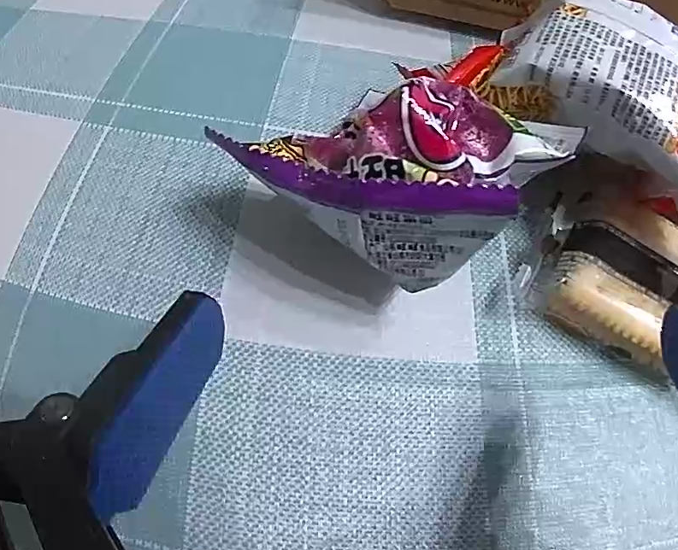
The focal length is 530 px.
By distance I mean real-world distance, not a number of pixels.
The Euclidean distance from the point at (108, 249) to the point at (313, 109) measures 4.5 in.
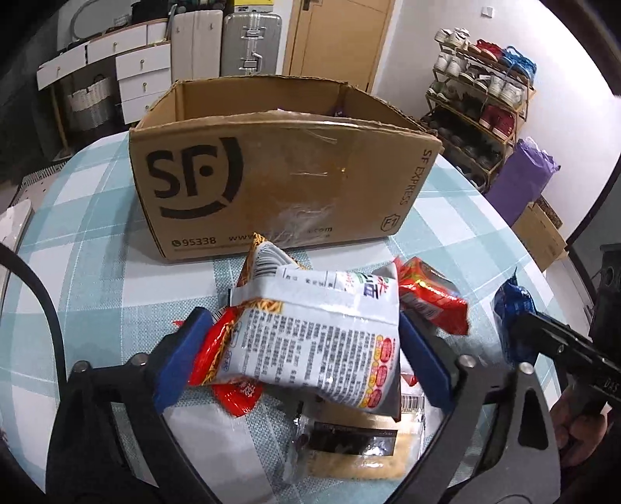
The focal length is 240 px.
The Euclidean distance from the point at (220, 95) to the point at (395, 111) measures 7.6 in.
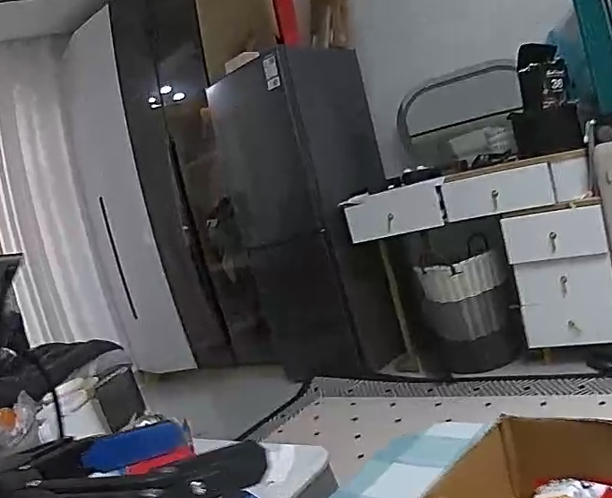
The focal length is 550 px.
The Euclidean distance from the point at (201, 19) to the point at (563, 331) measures 101.0 in.
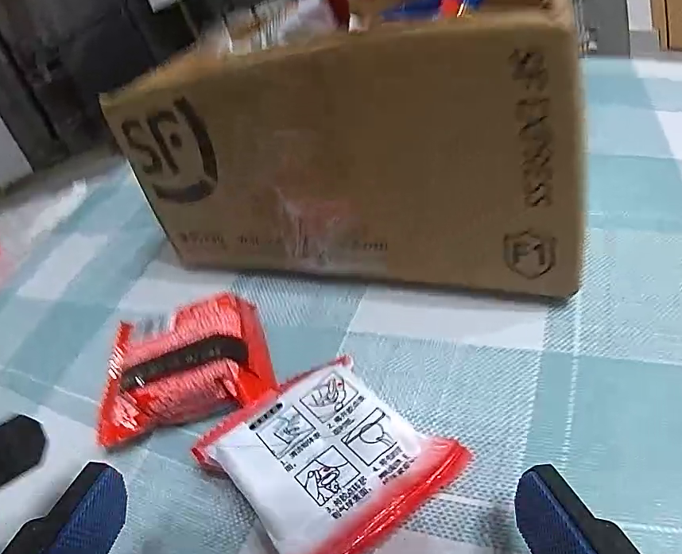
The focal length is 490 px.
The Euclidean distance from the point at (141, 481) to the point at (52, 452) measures 2.8 in.
